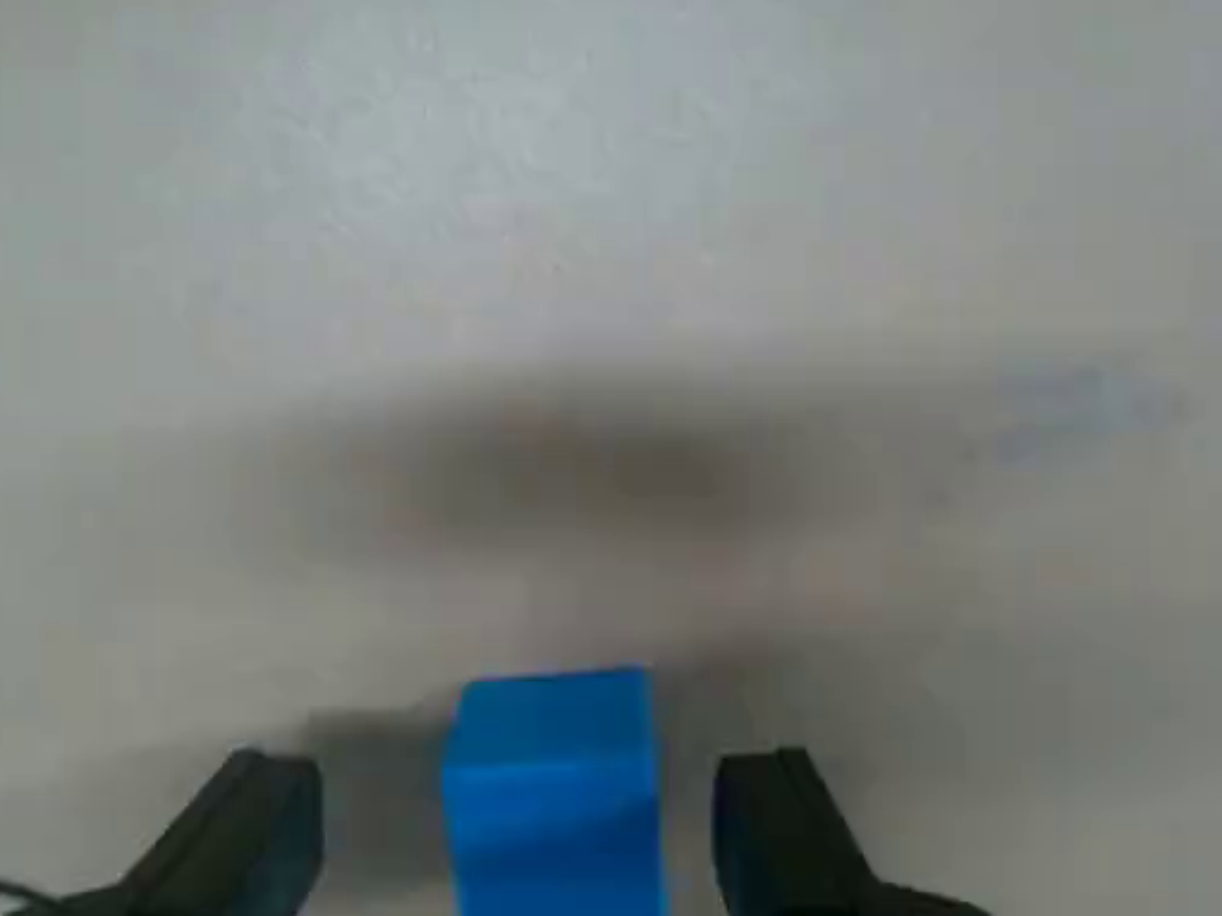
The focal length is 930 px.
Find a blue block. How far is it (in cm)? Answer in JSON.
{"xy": [553, 811], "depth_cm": 14.5}
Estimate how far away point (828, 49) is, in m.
0.157
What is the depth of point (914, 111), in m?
0.160
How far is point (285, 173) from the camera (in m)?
0.161
